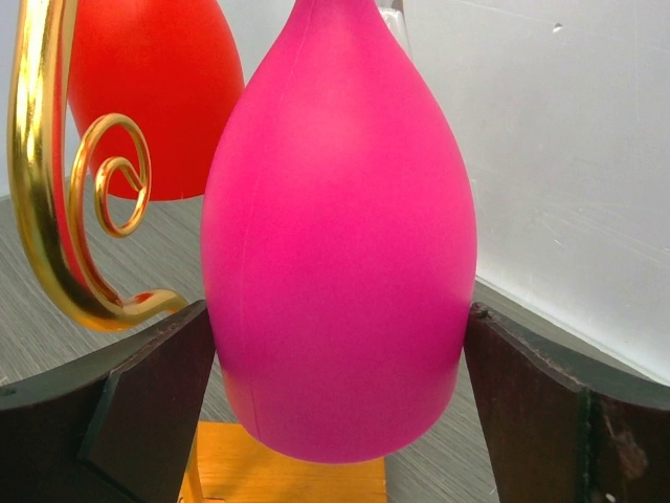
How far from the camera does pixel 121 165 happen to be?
0.121m

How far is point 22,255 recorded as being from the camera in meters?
0.430

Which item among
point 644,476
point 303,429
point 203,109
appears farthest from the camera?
point 203,109

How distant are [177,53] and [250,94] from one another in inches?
3.69

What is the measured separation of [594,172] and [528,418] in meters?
0.340

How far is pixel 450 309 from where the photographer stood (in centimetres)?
11.9

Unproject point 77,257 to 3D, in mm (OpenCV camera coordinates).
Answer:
(-58, 1, 103)

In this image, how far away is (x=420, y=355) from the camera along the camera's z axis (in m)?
0.118

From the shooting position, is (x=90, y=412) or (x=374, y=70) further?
(x=374, y=70)

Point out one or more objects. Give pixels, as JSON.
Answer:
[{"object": "red glass", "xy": [153, 94]}]

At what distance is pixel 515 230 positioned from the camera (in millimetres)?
439

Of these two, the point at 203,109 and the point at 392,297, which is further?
the point at 203,109

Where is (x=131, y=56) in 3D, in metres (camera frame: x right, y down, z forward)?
(-0.077, -0.074, 0.174)

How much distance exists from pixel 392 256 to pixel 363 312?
0.015 meters

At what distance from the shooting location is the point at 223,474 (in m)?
0.265

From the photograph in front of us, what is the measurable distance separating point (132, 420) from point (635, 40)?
15.27 inches

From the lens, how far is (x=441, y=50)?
0.417 m

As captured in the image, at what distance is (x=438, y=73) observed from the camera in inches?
16.86
